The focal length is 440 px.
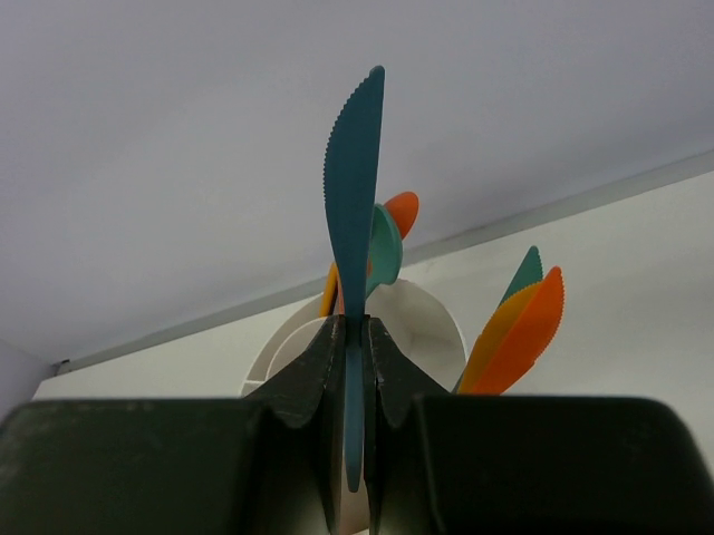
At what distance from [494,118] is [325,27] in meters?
0.140

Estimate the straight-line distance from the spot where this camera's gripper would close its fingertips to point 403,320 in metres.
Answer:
0.144

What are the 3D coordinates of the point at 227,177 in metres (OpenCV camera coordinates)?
(-0.111, -0.078, 0.387)

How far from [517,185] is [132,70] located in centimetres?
31.5

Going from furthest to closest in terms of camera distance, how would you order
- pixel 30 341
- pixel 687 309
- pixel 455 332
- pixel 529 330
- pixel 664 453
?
pixel 30 341 > pixel 687 309 > pixel 455 332 > pixel 529 330 > pixel 664 453

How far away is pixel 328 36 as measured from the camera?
0.956ft

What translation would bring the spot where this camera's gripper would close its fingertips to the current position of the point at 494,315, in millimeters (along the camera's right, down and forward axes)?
(54, -2, 18)

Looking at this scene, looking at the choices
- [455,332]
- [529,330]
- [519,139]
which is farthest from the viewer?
[519,139]

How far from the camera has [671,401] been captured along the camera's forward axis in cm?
24.0

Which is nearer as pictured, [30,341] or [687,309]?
[687,309]

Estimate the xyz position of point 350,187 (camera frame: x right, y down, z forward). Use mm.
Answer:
(-1, -21, 116)

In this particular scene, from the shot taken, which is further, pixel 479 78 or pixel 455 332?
pixel 479 78

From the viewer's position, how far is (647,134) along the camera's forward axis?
332mm

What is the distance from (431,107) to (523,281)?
0.204m

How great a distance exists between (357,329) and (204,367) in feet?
1.259

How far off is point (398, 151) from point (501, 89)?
8.8 centimetres

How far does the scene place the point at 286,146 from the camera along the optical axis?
36.0cm

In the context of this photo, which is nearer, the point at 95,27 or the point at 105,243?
the point at 95,27

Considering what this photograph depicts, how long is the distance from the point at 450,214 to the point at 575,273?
12.6 centimetres

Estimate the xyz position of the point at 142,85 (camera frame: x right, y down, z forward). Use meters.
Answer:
(-0.157, -0.134, 0.323)

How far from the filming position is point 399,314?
0.940 ft

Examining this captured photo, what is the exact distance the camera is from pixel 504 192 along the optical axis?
15.06 inches

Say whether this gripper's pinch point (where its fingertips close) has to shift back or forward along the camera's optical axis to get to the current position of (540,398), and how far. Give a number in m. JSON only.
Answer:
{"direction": "back", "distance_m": 0.114}

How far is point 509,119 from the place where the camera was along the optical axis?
33.1 cm

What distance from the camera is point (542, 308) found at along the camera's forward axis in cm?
15.2

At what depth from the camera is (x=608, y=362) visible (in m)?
0.268

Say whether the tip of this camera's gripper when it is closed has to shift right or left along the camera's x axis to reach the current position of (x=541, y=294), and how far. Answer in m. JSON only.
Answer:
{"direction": "right", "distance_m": 0.065}
